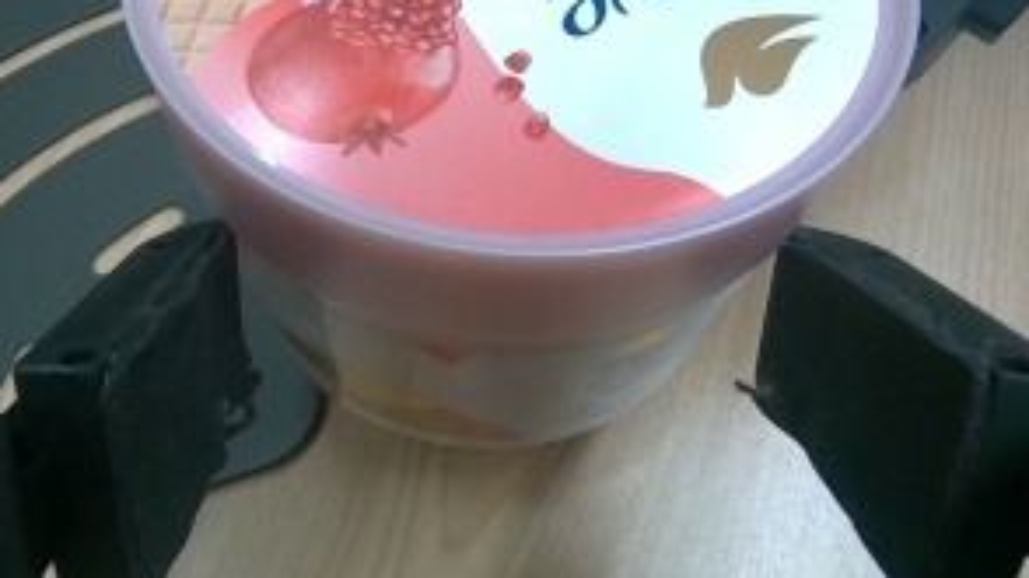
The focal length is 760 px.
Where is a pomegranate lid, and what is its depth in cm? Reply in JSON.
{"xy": [523, 29], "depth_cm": 7.6}
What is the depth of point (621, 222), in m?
0.065
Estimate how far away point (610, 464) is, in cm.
15.7
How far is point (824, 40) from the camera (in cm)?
7.6
